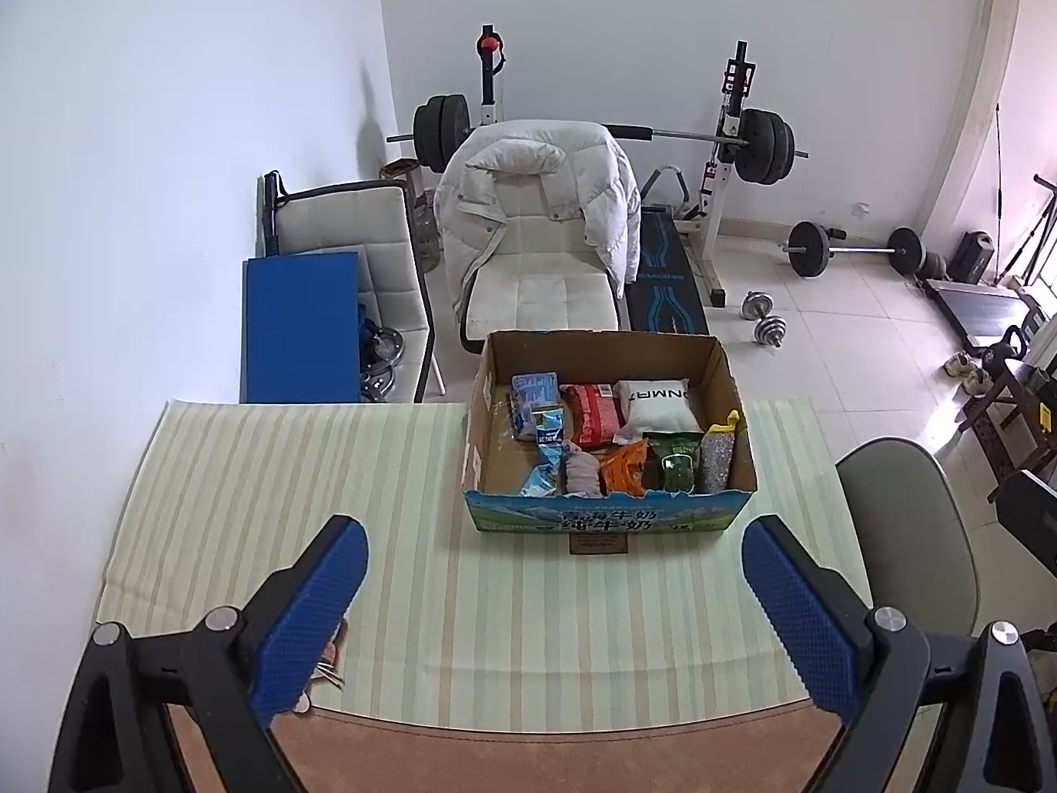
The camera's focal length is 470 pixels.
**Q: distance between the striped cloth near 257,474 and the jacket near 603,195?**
1.119 m

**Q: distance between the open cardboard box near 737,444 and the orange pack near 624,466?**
0.145 m

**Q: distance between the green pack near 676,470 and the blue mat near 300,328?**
0.889 m

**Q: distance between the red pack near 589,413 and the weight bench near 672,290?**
1.219 m

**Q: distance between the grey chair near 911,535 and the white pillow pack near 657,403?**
0.414 m

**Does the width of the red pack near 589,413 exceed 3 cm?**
yes

